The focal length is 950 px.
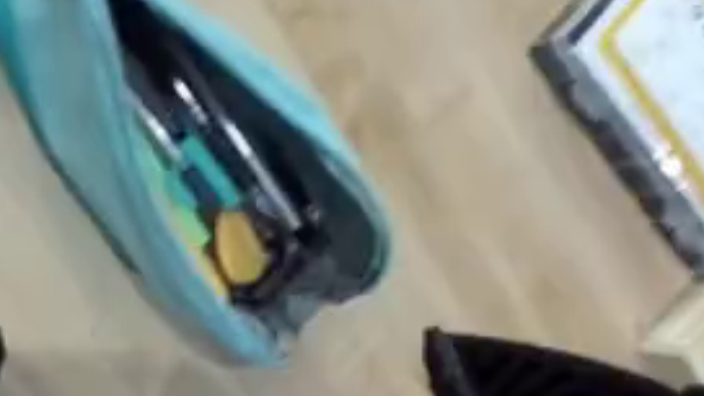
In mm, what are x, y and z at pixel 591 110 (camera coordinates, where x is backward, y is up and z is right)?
(-604, 52, 141)

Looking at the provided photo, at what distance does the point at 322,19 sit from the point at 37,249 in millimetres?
205

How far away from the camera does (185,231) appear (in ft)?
1.499

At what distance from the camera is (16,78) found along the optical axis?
443 mm

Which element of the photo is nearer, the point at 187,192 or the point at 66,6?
the point at 66,6

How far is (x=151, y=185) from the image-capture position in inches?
16.81

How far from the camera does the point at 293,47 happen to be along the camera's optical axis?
53.2cm

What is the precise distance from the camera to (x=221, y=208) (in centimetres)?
46.8

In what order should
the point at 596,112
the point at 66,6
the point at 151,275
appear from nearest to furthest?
the point at 66,6 < the point at 151,275 < the point at 596,112

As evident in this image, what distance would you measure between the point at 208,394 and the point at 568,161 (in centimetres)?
27.5

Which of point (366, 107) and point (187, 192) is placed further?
point (366, 107)

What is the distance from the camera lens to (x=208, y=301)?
44.8 cm

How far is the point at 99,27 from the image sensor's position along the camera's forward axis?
393 millimetres

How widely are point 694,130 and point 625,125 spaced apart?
0.166 feet

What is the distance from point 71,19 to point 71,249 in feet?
0.394

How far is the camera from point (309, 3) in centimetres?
53.8

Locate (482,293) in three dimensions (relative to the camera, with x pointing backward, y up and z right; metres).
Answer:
(-0.586, -0.058, 0.077)

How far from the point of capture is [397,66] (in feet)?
1.850

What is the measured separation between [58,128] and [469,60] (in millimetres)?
260

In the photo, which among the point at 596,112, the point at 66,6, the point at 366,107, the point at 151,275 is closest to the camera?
the point at 66,6

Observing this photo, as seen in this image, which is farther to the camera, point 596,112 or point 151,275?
point 596,112

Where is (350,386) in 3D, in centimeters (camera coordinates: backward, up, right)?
(-53.8, -10.8, -0.1)

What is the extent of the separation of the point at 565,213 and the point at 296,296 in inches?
8.32
